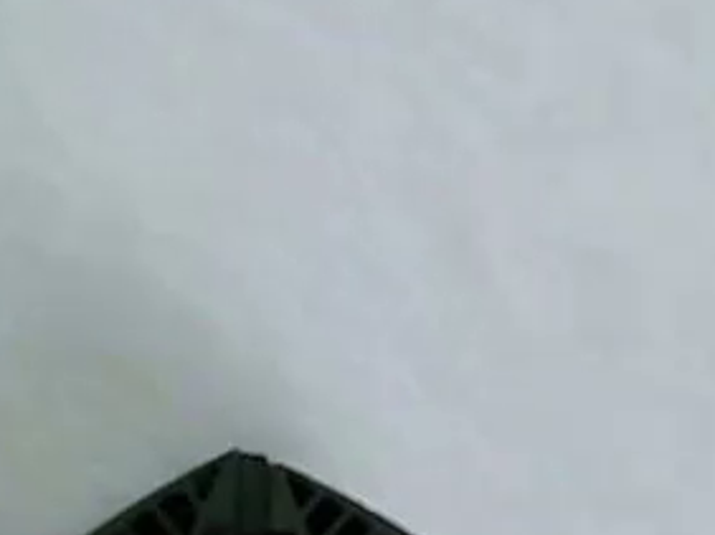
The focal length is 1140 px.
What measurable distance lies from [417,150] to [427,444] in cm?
3.1

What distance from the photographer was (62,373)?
0.124 m

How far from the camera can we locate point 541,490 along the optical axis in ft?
0.398

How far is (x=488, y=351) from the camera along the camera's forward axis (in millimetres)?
120

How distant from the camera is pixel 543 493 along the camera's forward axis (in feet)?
0.398

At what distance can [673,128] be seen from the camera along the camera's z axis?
0.377ft

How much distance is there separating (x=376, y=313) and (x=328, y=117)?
2.1cm

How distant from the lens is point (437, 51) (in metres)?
0.116

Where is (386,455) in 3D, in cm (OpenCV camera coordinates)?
(0.3, 2.0, 12.2)

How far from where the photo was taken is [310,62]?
0.384 ft

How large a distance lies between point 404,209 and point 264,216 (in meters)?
0.015

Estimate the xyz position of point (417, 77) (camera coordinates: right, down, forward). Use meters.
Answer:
(0.006, -0.019, 0.116)

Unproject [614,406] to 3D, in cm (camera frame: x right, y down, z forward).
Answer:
(2.7, 1.5, 11.9)

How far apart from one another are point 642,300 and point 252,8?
0.049 meters

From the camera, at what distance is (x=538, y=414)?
0.394 feet

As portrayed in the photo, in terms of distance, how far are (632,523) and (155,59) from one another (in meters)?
0.069

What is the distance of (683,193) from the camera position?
0.380 ft
